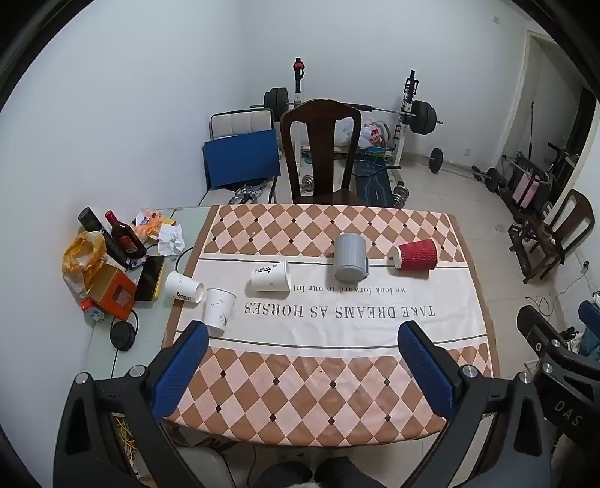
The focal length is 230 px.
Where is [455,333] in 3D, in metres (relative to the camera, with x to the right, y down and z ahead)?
(0.380, 0.193, 0.453)

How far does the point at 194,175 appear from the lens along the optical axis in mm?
1084

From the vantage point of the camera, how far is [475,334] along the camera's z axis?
0.44m

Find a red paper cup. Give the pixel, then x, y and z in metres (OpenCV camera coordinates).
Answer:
(416, 254), at (0.286, -0.001, 0.524)

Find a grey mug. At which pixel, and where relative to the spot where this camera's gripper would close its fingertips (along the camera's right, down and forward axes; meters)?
[351,261], offset (0.112, -0.019, 0.377)

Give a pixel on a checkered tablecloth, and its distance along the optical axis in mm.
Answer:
[322,382], 414 mm

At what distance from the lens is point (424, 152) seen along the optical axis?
211.5 cm

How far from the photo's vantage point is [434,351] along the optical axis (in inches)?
3.17

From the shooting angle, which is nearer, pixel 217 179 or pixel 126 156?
pixel 126 156

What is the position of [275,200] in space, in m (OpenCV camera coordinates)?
(-0.149, -0.314, 1.320)

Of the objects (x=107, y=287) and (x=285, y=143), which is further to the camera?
(x=285, y=143)

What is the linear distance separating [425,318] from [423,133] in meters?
1.77

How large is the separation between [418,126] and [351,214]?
1531mm

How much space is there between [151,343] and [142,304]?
12.4cm

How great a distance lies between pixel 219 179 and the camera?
4.064ft

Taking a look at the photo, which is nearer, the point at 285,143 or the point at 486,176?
the point at 285,143

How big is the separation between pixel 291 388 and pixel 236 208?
1.835 feet

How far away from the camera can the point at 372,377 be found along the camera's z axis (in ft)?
1.36

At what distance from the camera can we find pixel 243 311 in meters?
0.51

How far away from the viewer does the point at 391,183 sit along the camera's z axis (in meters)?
1.86
